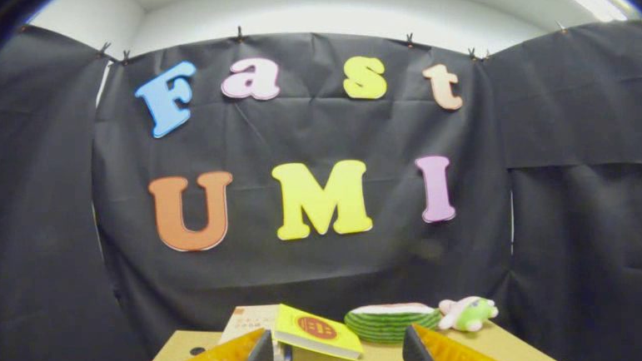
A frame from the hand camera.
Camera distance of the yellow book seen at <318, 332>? 62.7 cm.
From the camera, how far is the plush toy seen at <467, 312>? 64.9 cm.
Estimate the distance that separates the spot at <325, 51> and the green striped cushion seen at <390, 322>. 121.4 cm.
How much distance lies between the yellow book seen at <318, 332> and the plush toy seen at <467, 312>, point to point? 46.3 cm.
